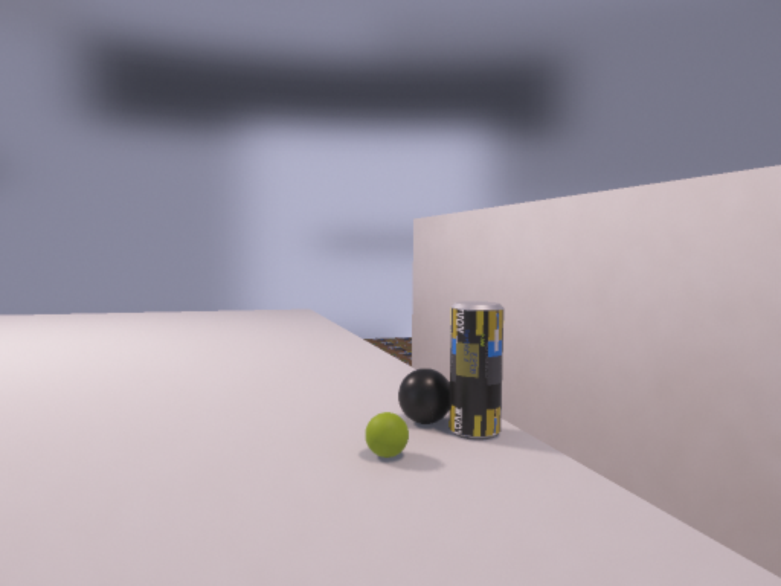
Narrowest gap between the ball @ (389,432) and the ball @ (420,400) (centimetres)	6.0
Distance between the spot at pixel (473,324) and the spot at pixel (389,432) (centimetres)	13.4
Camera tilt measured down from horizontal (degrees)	4
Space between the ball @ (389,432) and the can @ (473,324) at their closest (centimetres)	6.7
